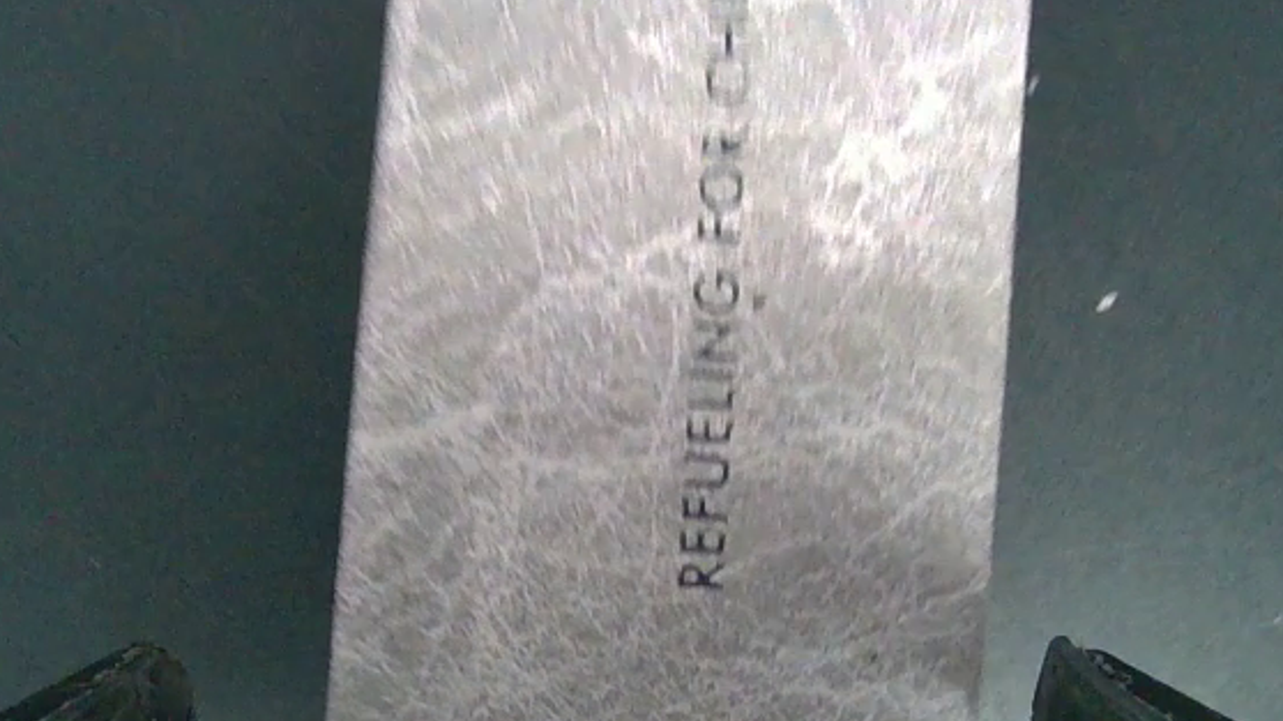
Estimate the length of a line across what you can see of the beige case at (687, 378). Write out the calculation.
Real span ≈ 6.4 cm
Opposite edges: (357, 353), (1000, 402)
Apparent span = √((1000 − 357)² + (402 − 353)²) = 645 px
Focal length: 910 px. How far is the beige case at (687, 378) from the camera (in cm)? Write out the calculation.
Depth = focal length × real span ÷ apparent span = 910 × 6.4 ÷ 645 = 9.0 cm
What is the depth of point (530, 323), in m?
0.088
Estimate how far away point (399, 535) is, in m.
0.086
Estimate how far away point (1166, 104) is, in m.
0.128
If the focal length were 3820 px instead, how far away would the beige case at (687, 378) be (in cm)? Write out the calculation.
Depth = focal length × real span ÷ apparent span = 3820 × 6.4 ÷ 645 = 37.9 cm
